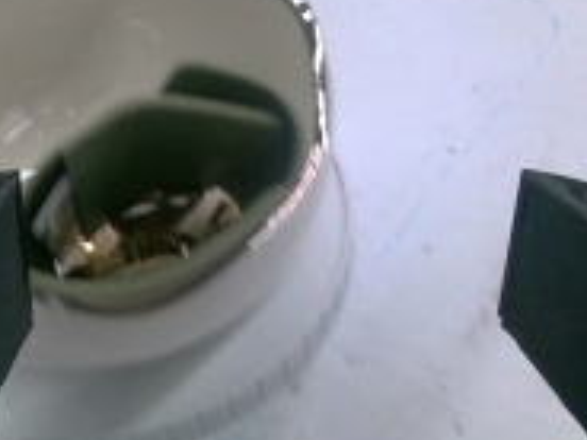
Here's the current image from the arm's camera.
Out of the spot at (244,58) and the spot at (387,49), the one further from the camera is the spot at (387,49).
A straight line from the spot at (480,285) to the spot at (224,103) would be 105 mm long.
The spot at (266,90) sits 204 mm from the camera.
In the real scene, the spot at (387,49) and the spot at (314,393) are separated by 173 mm, point to point.
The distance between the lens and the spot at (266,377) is 210 mm.
